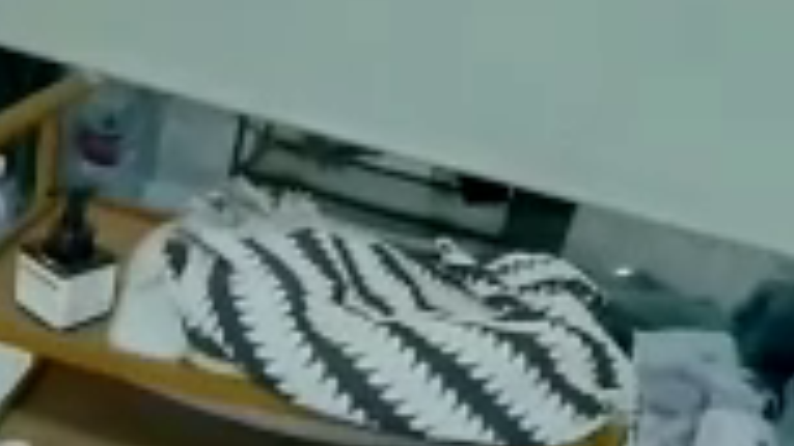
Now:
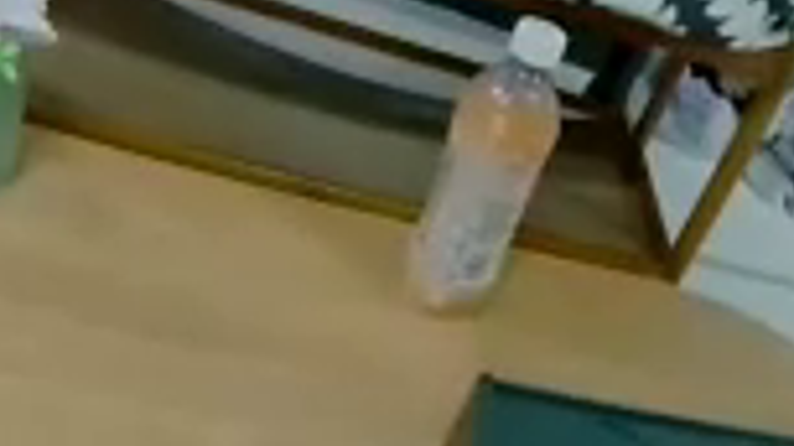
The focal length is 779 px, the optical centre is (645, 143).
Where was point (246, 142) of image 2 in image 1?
out of view
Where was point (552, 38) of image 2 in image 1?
out of view
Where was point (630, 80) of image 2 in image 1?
hidden
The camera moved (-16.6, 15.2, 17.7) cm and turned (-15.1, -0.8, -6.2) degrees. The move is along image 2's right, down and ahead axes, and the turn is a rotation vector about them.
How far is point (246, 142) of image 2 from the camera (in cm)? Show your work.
In image 1: out of view, so can't triangulate
Depth ~ 64.2 cm
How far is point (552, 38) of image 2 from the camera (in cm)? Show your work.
In image 1: out of view, so can't triangulate
Depth ~ 46.7 cm
